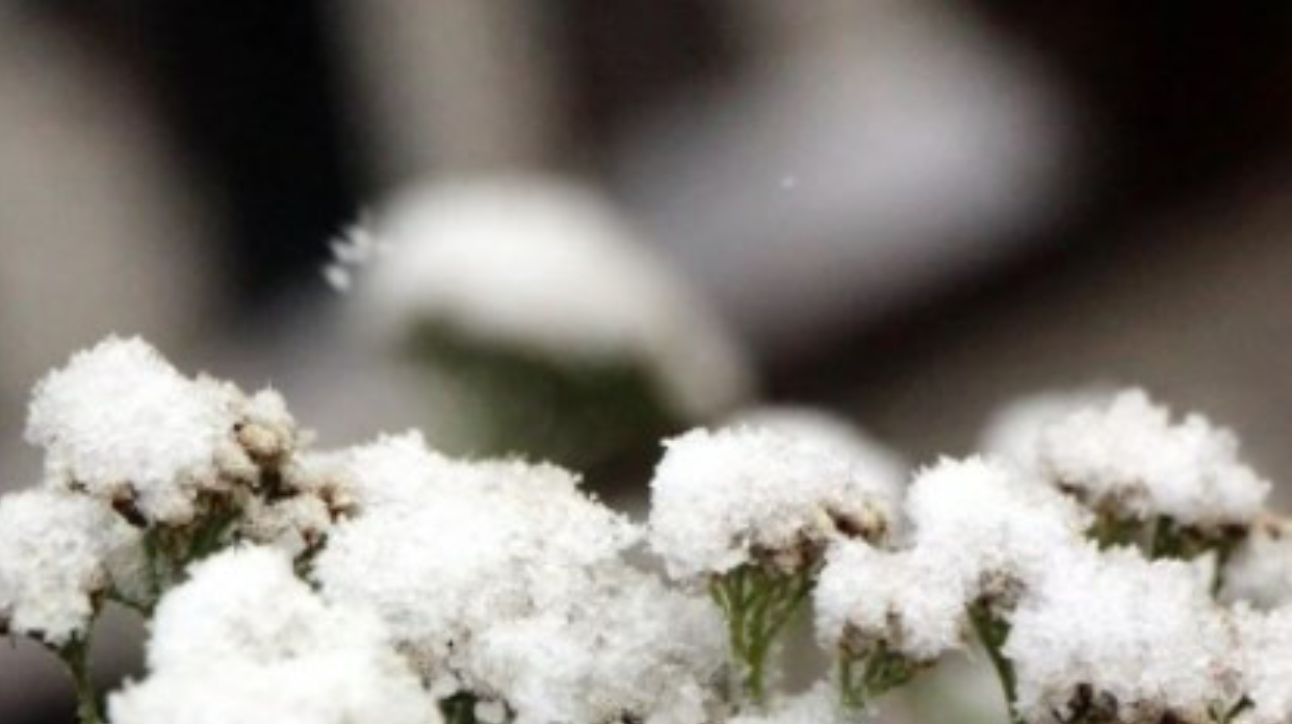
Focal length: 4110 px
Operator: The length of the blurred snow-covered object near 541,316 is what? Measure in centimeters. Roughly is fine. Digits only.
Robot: 6
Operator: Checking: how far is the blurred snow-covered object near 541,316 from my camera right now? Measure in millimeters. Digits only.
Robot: 536
